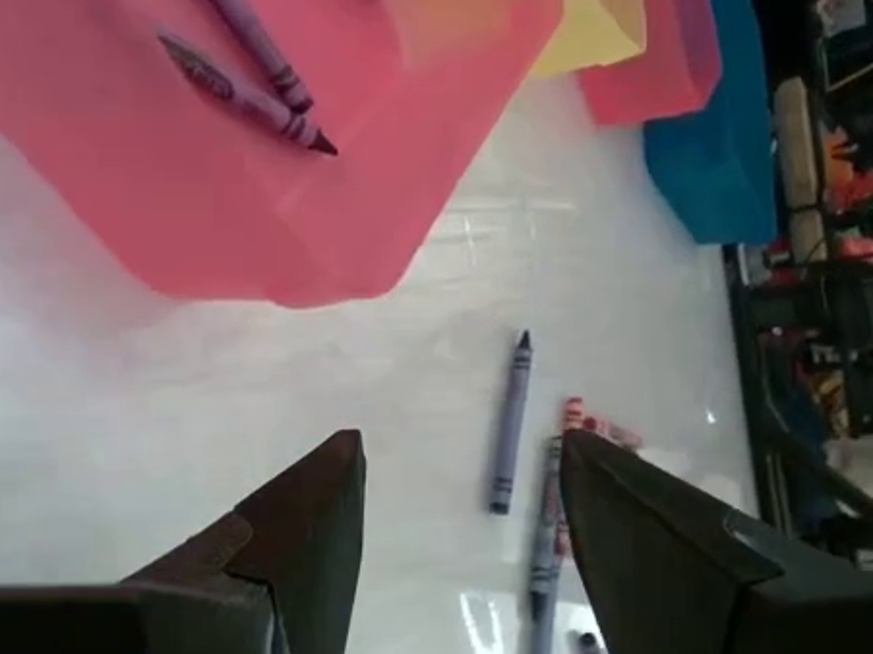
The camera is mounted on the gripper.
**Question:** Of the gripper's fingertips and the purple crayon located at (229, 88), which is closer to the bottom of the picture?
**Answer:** The gripper's fingertips.

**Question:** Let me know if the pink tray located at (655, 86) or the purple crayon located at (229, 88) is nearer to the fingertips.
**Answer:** The purple crayon.

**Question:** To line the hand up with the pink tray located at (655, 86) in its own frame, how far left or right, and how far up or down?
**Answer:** Right 16.1 cm; up 8.0 cm.

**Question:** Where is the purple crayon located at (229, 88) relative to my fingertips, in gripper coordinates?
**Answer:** Left 6.8 cm; up 6.6 cm; forward 12.7 cm.

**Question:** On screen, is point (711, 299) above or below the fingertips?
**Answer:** Above.

